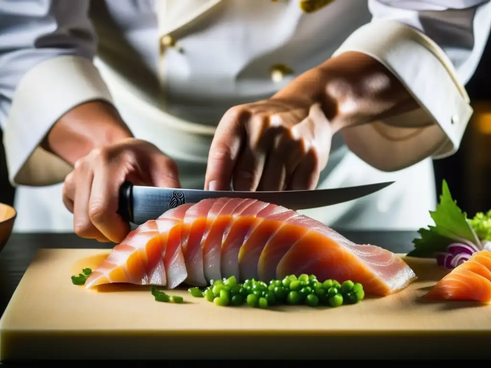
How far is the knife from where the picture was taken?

29.7 in

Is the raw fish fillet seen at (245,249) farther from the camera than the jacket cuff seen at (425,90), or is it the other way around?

the jacket cuff

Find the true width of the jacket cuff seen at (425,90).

5.2 in

